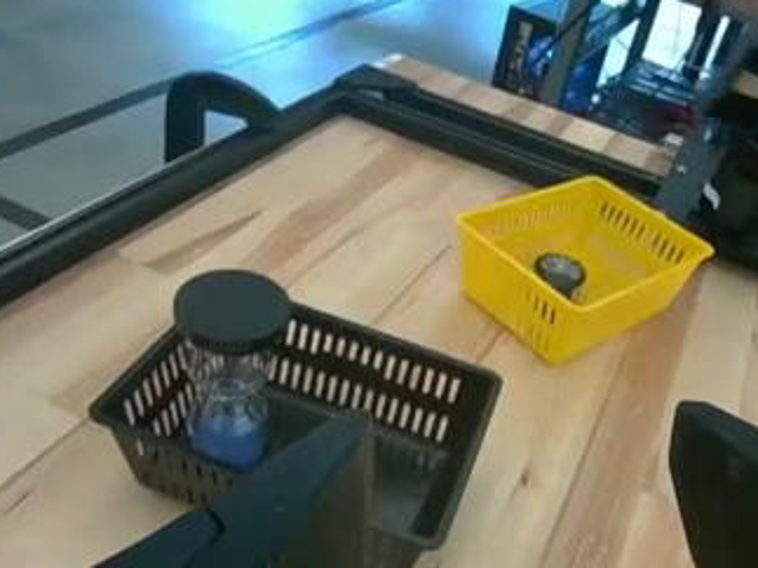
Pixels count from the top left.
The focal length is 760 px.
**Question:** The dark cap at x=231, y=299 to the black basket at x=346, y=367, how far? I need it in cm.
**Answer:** 9.8 centimetres

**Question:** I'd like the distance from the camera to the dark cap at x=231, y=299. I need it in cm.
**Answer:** 30.9 centimetres

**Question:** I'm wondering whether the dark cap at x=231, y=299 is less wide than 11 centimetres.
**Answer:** Yes

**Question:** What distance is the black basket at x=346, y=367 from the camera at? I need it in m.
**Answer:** 0.394 metres

